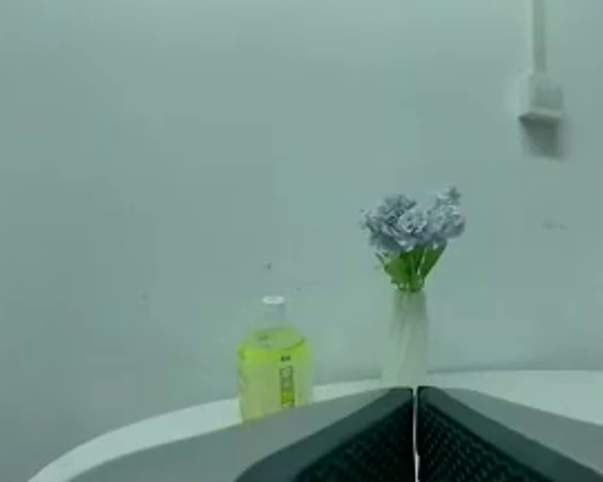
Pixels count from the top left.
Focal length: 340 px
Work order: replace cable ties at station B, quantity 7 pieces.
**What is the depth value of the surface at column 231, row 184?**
64.6 cm

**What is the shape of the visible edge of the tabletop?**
Curved.

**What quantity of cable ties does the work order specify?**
7 pieces.

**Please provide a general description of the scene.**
A bottle of yellow-green liquid with a white cap and a white vase of pale blue flowers stand on a white table with a curved edge. Behind them is a plain, pale wall with a white fixture at the upper right. Dark, textured gripper fingers are visible at the bottom of the view.

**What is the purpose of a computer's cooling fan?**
It moves air to carry heat away from the internal components.

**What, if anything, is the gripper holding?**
Nothing.

